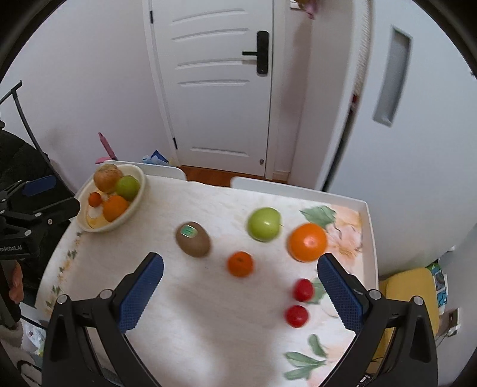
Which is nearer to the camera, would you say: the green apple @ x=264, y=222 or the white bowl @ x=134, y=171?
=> green apple
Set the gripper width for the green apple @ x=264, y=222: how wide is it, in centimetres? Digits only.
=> 4.9
